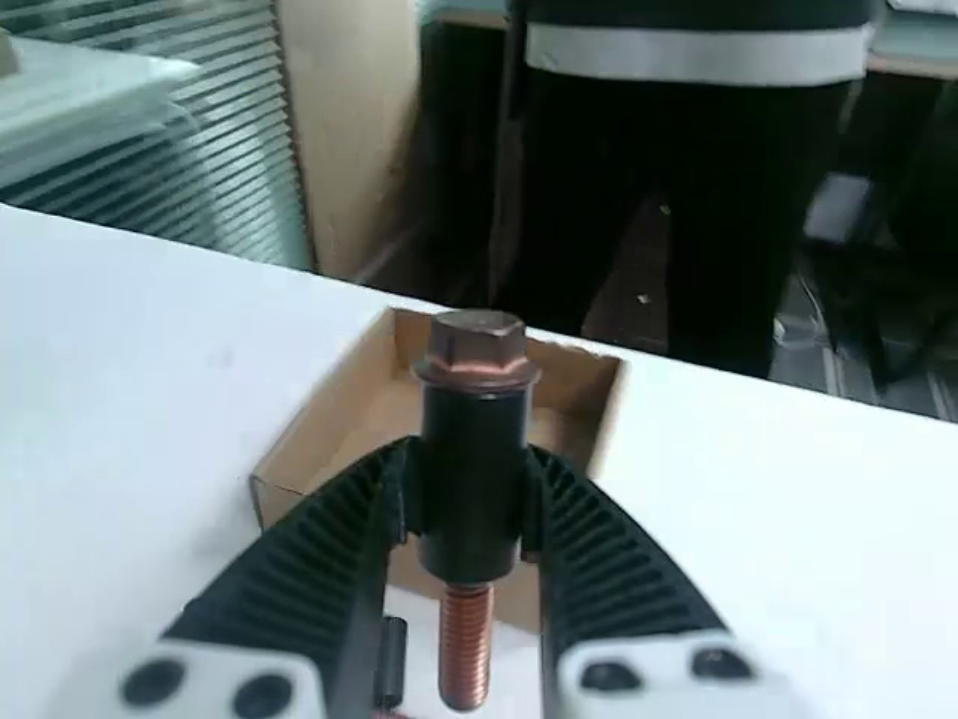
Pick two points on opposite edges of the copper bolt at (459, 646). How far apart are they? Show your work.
Real size ≈ 1.1 cm
Edge pixels: (440, 646), (489, 648)
Size in the image = √((489 − 440)² + (648 − 646)²) = 49 px
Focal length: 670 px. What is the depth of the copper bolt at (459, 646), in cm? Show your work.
Depth = focal length × real size / size in the image = 670 × 1.1 / 49 = 15.0 cm
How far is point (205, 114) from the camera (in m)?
0.923
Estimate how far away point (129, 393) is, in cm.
42.5
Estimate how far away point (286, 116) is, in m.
1.041
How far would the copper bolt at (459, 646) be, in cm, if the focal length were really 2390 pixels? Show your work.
Depth = focal length × real size / size in the image = 2390 × 1.1 / 49 = 53.7 cm
